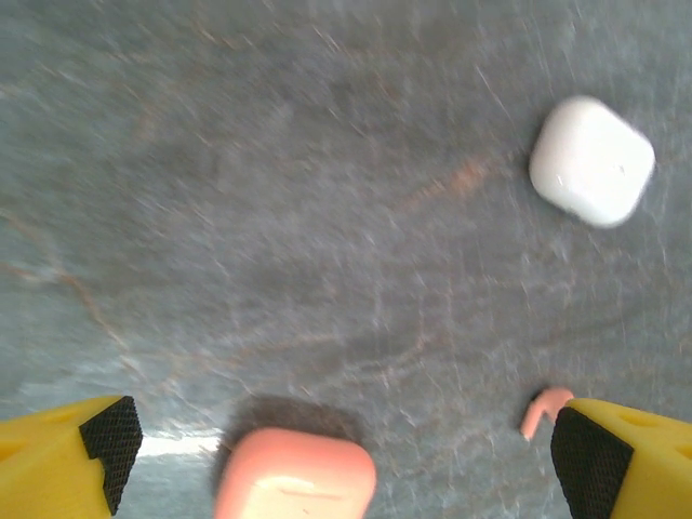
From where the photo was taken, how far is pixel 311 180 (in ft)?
0.51

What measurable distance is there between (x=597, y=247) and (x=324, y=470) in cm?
17.2

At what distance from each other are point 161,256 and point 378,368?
9.8cm

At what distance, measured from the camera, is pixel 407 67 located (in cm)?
16.2

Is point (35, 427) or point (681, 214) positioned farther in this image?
point (681, 214)

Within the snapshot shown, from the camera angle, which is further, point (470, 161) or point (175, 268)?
point (470, 161)

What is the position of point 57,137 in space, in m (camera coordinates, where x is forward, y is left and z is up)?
(0.126, 0.085, 0.037)

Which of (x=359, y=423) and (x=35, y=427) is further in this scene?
(x=359, y=423)

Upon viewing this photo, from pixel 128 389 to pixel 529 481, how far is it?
20.9 cm

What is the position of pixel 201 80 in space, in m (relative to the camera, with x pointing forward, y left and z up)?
(0.137, 0.045, 0.058)

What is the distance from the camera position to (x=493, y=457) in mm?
216

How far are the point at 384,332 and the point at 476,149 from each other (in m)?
0.09

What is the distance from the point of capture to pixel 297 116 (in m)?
0.15

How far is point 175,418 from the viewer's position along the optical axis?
15.3cm

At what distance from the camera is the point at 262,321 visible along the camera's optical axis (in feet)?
0.52

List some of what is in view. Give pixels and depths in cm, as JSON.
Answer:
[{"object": "coral-pink earbud", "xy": [544, 409], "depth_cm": 21.3}, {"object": "closed white charging case", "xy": [591, 160], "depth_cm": 17.7}]

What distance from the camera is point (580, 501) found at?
0.265 ft

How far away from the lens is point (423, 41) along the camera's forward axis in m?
0.16
